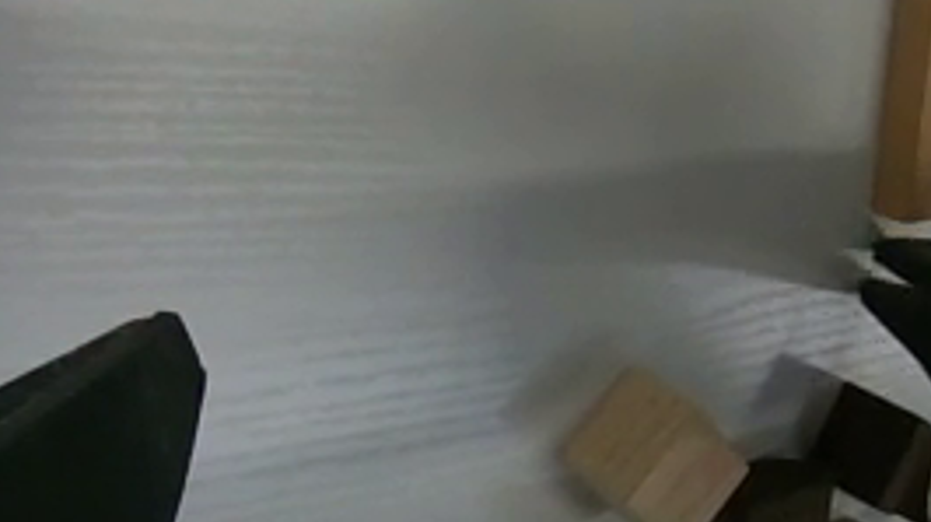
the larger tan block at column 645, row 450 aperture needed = 4.0 cm
